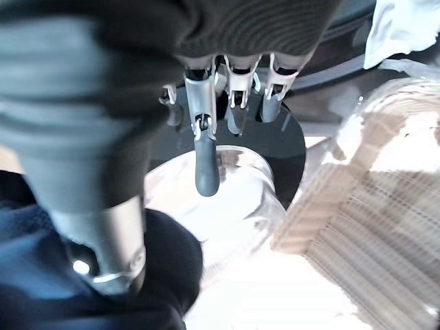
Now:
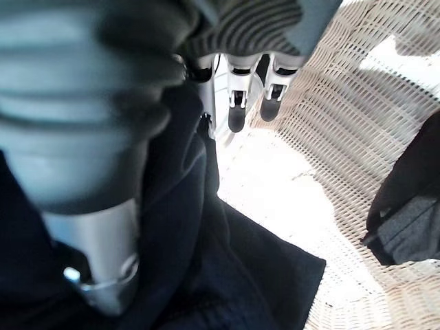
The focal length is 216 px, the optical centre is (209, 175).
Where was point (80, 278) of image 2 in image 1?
moved
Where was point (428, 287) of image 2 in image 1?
out of view
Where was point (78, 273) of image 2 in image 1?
moved
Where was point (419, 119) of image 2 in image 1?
out of view
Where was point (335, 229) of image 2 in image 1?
out of view
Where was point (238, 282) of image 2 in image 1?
out of view
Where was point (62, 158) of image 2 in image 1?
on the gripper
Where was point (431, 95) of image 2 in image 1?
out of view
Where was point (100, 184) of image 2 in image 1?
on the gripper
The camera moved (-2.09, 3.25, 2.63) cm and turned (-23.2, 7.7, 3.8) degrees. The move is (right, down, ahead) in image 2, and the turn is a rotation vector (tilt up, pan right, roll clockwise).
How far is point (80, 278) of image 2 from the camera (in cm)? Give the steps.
In image 1: it moved, so can't triangulate
Depth ~ 6.7 cm
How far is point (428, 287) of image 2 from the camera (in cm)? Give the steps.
In image 1: out of view, so can't triangulate
Depth ~ 31.5 cm
